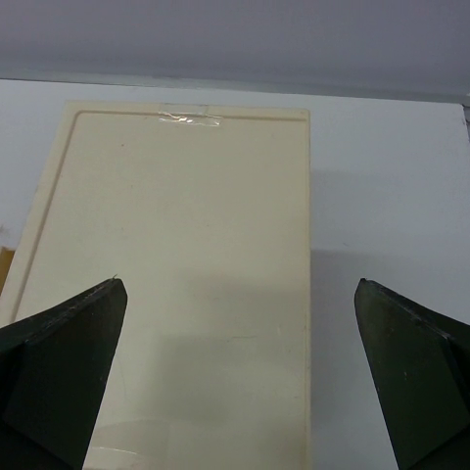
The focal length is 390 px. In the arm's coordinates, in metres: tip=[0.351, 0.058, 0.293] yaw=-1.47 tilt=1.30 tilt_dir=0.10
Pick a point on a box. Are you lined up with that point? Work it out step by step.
Box: pixel (172, 274)
Where the gripper would land if lowered straight down: (240, 322)
Error right in the image ≈ -0.038 m
Error up in the image ≈ 0.026 m
Image right, in the arm's axes = (cos(yaw), sin(yaw)) = (cos(-1.47), sin(-1.47)) = (0.101, -0.995)
Image up, in the arm's axes = (-sin(yaw), cos(yaw)) = (0.995, 0.101)
Move = error right × image right + error up × image up = -0.038 × (0.101, -0.995) + 0.026 × (0.995, 0.101) = (0.022, 0.040) m
New position = tip + move = (0.351, 0.058) + (0.022, 0.040) = (0.373, 0.098) m
Length of the move = √(0.022² + 0.040²) = 0.046 m
Lined up (within 0.02 m)? 0.046 ≥ 0.02, so no
